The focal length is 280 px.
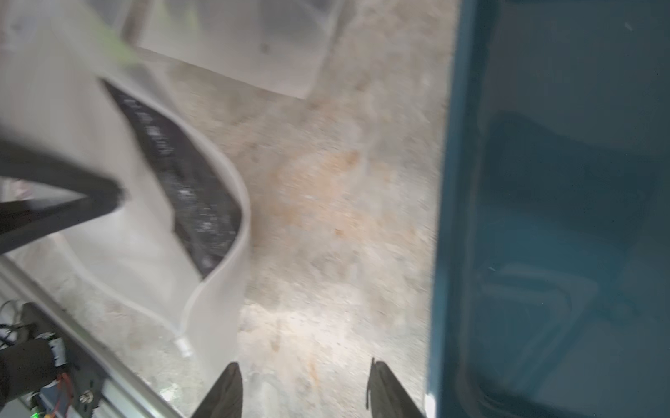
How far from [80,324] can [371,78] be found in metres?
0.484

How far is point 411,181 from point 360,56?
0.371 ft

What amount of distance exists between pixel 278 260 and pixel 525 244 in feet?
0.659

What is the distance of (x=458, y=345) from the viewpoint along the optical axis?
224 millimetres

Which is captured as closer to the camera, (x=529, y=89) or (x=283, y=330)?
(x=529, y=89)

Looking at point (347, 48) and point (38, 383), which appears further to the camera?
point (38, 383)

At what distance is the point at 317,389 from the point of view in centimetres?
25.7

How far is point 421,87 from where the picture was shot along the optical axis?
0.238m

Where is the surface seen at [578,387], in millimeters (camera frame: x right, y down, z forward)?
(160, 111, 203)

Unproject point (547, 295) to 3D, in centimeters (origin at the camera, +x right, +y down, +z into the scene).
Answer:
(14.4, 5.6, 21.0)

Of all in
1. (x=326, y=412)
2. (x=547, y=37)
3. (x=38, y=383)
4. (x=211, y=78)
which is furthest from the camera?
(x=38, y=383)

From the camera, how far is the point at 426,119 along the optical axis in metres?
0.236

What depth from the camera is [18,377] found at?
0.309m

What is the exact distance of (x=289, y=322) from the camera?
0.878ft

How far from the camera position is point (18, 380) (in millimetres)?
308

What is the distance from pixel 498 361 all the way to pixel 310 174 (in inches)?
7.91

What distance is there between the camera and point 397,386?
0.080 meters

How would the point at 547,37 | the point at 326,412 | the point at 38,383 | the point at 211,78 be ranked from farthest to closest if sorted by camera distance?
the point at 38,383 → the point at 211,78 → the point at 326,412 → the point at 547,37

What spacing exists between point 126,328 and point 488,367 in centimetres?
40.2

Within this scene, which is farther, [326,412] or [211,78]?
[211,78]

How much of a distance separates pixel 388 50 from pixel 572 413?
280 mm

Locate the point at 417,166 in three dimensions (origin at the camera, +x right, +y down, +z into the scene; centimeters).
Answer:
(6.5, -3.2, 23.8)

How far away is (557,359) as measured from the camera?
20.7cm
